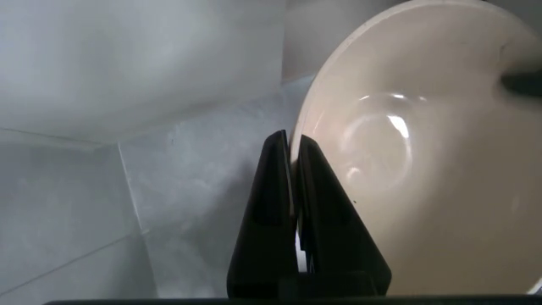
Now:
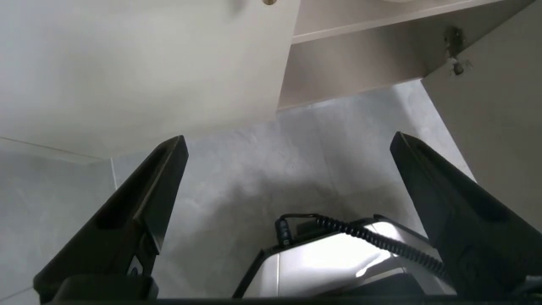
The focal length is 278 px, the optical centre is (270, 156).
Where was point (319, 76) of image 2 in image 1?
[325, 41]
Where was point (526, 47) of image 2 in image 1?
out of view
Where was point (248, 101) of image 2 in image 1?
[248, 72]
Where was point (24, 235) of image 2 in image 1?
[36, 223]
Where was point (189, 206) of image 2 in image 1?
[199, 187]
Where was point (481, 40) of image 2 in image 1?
out of view
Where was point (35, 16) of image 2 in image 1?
out of view
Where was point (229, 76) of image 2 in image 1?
[221, 45]
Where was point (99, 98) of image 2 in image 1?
[83, 79]
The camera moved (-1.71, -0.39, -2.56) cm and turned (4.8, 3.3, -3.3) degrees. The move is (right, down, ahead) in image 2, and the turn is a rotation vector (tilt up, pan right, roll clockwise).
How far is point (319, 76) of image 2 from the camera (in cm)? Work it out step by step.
Match in image 1: (325, 41)
Lens distortion: small
With the camera's turn undone = (325, 41) rotated by (-4.8, -3.3, 3.3) degrees = (313, 71)
Disparity in x = 313 - 319 = -6 px, too small to triangulate
Depth by eye ≈ 60.8 cm
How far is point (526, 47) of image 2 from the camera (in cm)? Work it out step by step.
Match in image 1: out of view, so can't triangulate
Depth by eye ≈ 41.4 cm
